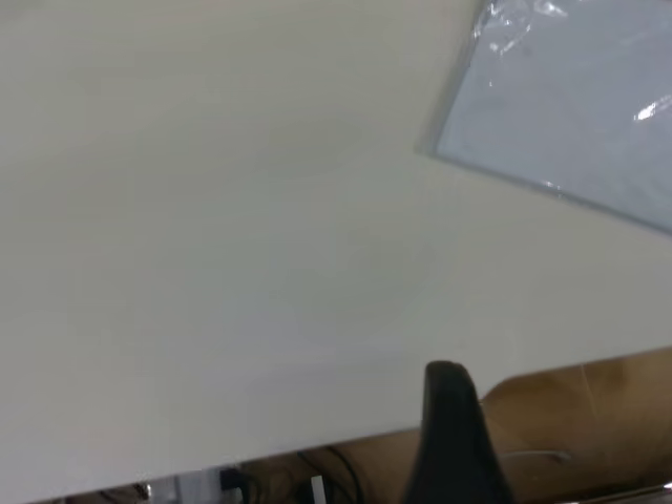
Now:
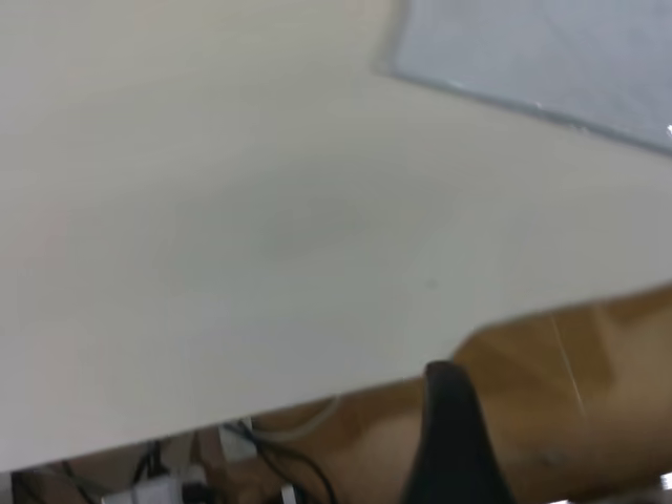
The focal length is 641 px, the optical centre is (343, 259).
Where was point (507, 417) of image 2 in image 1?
[523, 417]
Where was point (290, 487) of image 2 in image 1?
[319, 476]
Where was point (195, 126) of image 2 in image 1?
[261, 199]
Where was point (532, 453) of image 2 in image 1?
[546, 450]
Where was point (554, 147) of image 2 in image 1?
[574, 225]
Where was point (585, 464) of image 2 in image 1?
[595, 463]
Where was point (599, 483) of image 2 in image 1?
[607, 481]
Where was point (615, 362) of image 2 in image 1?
[628, 368]
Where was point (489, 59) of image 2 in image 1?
[519, 143]
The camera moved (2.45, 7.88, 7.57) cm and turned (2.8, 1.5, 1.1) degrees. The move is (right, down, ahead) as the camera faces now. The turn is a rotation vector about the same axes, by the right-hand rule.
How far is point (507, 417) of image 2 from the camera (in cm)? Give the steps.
Same point in image 1: (523, 417)
Lens distortion: small
Without the rotation = (523, 417) rotated by (-2.8, -1.5, -1.1) degrees = (511, 446)
Shift in y = 446 − 417 = 29 px
Pixels from centre = 446 − 259 = 187 px
Depth = (focal length × move down − pixels from centre × move ahead) / shift = (641 × 7.88 − 187 × 7.57) / 29 = (5051.08 − 1415.59) / 29 = 3635.49 / 29 = 125.4 cm
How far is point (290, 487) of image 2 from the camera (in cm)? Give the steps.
Same point in image 1: (319, 476)
Lens distortion: small
Without the rotation = (319, 476) rotated by (-2.8, -1.5, -1.1) degrees = (306, 512)
Shift in y = 512 − 487 = 25 px
Pixels from centre = 512 − 259 = 253 px
Depth = (focal length × move down − pixels from centre × move ahead) / shift = (641 × 7.88 − 253 × 7.57) / 25 = (5051.08 − 1915.21) / 25 = 3135.87 / 25 = 125.4 cm
